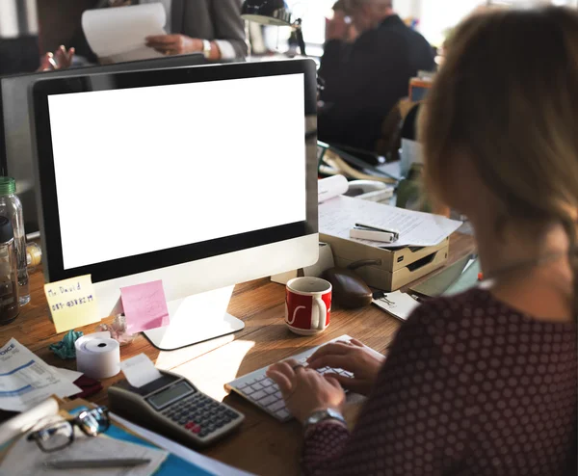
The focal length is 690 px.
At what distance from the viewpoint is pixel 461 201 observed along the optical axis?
732mm

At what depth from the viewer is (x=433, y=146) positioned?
0.72 metres

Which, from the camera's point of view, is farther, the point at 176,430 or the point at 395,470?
the point at 176,430

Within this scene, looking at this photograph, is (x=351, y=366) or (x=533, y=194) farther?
(x=351, y=366)

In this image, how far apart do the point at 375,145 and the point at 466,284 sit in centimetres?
215

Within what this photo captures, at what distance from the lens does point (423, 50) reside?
350cm

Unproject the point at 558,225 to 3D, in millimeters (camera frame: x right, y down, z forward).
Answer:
(271, -12, 689)

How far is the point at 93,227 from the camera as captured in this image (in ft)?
3.59

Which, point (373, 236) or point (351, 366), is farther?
point (373, 236)

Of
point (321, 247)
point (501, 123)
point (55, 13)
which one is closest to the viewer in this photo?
point (501, 123)

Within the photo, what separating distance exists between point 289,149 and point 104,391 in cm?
55

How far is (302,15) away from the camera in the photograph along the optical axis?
2.02 m

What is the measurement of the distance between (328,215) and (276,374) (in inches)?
26.6

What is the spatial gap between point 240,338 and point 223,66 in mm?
486

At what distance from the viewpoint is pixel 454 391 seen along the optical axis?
0.73m

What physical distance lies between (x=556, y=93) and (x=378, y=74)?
2977 millimetres

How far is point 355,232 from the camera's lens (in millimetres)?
1505

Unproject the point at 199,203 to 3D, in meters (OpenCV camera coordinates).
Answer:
(-0.16, -0.06, 1.20)

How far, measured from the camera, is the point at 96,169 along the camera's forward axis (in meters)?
1.08

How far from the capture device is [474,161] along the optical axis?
68cm

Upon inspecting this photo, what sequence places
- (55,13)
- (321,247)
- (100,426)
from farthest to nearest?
(55,13)
(321,247)
(100,426)

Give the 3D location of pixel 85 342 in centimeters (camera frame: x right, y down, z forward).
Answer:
(-33, 17, 112)

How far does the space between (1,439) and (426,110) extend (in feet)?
2.17
